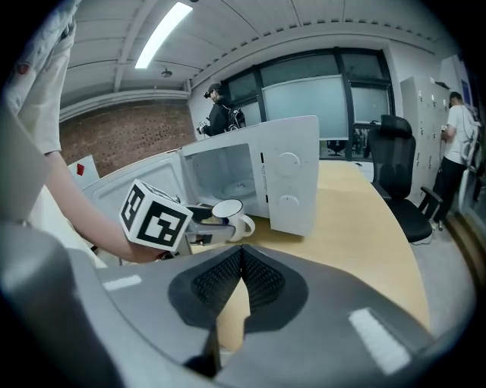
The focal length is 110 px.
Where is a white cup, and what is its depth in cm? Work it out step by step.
Position in the image: (230, 209)
Edge pixels: (223, 201), (244, 236)
Size in the image = sqrt((244 - 223)**2 + (236 - 201)**2) = 41 px
Actual size ~ 10.4 cm
Distance from the camera = focal length * actual size / size in the image = 110 * 10.4 / 41 = 27.9 cm
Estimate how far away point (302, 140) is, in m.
0.15
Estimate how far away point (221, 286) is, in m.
0.07
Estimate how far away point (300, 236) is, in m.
0.25
